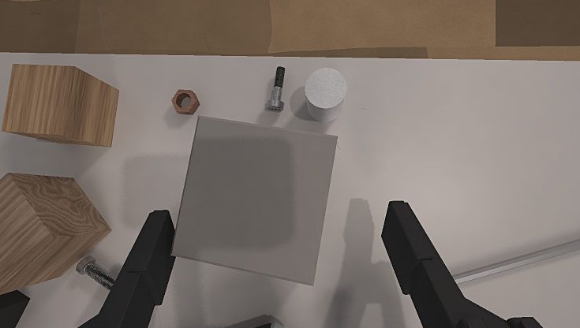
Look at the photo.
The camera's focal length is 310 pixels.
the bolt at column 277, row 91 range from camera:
17.2 cm.
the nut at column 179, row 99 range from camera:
18.2 cm.
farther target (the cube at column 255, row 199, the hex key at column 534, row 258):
The hex key.
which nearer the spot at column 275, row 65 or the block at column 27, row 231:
The block at column 27, row 231.
